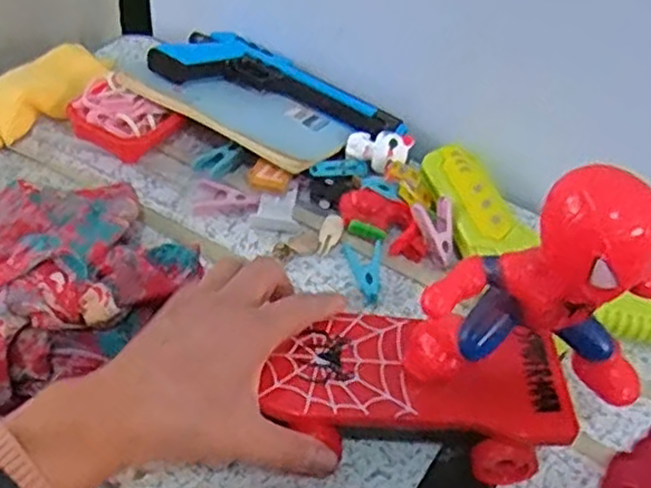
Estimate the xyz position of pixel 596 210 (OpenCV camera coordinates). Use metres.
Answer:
(0.122, -0.015, 0.341)

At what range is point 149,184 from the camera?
60.3 cm

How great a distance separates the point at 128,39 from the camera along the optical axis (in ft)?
2.480

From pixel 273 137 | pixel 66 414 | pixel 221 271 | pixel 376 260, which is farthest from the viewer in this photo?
pixel 273 137

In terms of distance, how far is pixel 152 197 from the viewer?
1.938ft

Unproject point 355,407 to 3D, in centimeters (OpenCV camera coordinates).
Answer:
(1.7, 9.3, 42.3)

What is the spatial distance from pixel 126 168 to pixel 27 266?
0.679 ft

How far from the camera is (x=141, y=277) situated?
0.460 metres

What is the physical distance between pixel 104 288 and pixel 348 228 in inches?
8.24

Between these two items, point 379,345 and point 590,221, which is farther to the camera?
point 379,345

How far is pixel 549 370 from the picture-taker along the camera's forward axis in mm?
450

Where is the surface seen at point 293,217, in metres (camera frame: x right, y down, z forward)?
(-0.026, -0.021, 0.586)

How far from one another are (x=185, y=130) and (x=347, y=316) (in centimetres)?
27.0

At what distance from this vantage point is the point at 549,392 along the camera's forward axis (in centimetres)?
43.8

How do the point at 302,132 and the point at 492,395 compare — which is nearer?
the point at 492,395

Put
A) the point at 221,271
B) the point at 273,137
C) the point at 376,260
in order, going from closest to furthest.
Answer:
the point at 221,271 < the point at 376,260 < the point at 273,137

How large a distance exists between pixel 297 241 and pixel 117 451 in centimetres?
26.8

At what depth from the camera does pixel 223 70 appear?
0.657 m

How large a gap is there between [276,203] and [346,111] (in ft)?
0.416

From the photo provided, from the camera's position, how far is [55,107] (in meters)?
0.633

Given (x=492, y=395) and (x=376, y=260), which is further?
(x=376, y=260)

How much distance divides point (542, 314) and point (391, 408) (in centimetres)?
10.2

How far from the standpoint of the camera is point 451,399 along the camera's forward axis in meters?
0.436
